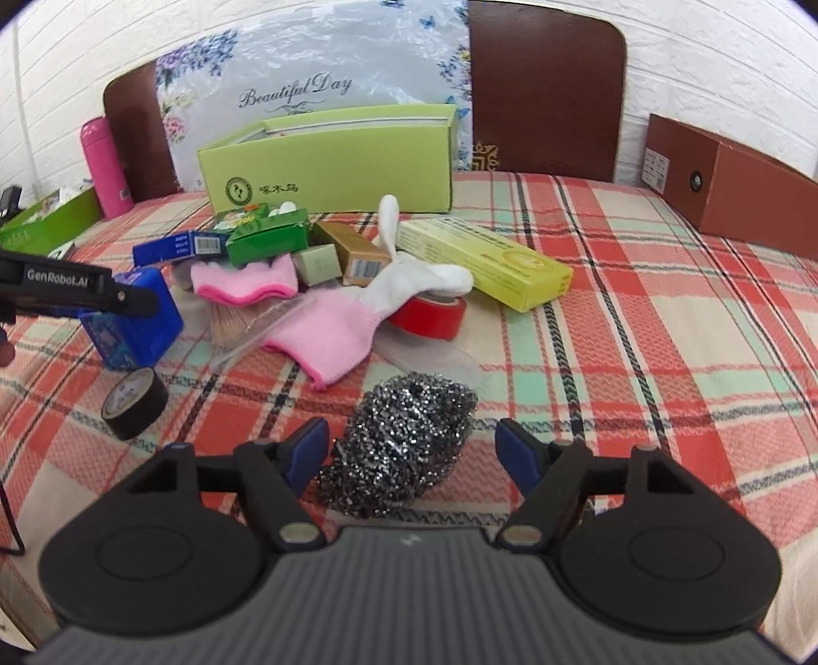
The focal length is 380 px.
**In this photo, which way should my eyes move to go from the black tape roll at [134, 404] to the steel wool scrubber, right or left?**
right

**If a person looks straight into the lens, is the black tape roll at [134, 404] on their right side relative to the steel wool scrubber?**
yes

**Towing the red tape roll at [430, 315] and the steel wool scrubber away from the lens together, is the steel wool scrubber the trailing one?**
yes

